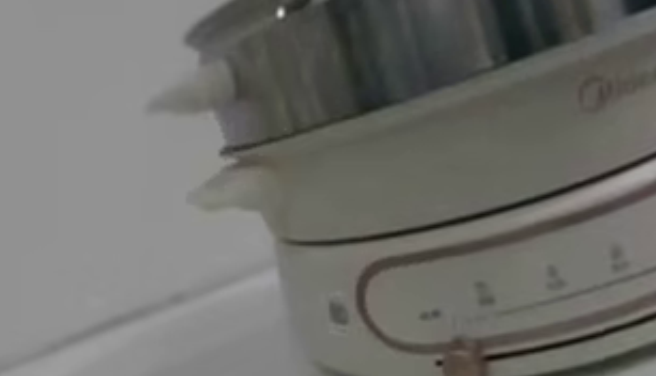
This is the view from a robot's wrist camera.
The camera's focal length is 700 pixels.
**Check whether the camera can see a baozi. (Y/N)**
N

**Tell me if the spot at pixel 541,246 is nearer to the camera than 60 centimetres. (Y/N)**
Y

